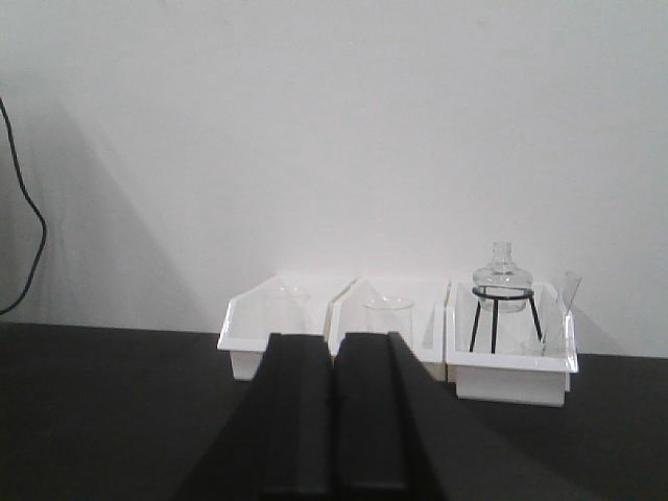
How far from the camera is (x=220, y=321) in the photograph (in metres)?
0.992

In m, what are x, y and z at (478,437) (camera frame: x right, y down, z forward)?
(0.022, 0.032, 0.080)

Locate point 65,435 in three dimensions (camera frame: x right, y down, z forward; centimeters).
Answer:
(-31.3, 23.8, 60.6)

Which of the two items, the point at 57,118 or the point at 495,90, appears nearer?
the point at 495,90

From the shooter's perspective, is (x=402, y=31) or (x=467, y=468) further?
(x=402, y=31)

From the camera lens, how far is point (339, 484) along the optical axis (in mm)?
73

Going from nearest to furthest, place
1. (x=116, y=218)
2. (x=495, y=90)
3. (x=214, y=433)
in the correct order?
1. (x=214, y=433)
2. (x=495, y=90)
3. (x=116, y=218)

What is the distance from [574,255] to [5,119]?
3.598 ft

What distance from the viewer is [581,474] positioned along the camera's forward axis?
492 mm

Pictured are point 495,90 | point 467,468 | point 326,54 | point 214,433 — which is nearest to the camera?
point 467,468

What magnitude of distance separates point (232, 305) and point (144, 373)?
0.178 metres

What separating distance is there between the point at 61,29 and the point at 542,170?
92.7cm

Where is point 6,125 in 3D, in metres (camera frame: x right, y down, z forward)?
(-0.658, -0.216, 1.047)

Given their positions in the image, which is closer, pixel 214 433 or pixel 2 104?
pixel 214 433

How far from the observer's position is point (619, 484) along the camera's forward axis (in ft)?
1.551

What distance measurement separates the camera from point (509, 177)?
2.735ft

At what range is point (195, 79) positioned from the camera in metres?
0.948

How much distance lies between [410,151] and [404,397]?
2.629 ft

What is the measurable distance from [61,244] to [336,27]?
2.301ft

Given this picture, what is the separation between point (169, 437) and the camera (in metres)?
0.592

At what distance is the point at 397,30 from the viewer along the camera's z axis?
84.9 cm

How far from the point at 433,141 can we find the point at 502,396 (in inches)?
16.30

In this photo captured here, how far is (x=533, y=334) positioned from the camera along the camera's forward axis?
2.379 ft
